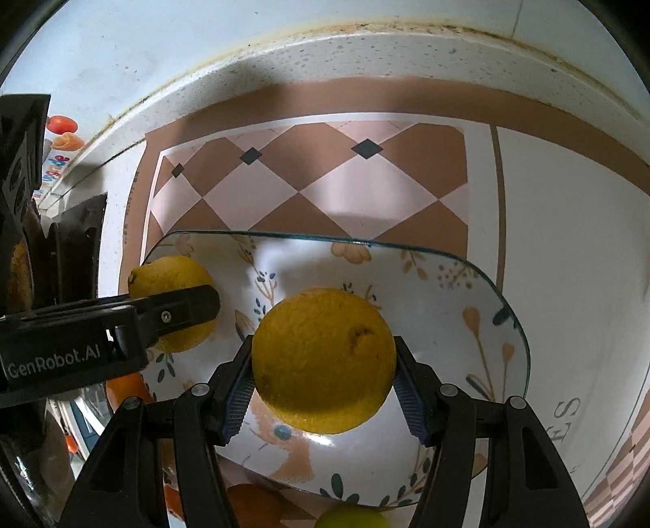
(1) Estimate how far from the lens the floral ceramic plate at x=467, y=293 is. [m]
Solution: 0.102
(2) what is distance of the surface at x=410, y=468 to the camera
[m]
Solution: 0.116
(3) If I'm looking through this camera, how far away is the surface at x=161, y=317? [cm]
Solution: 9.6
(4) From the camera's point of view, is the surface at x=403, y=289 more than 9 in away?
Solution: No
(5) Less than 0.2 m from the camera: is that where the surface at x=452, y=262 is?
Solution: Yes
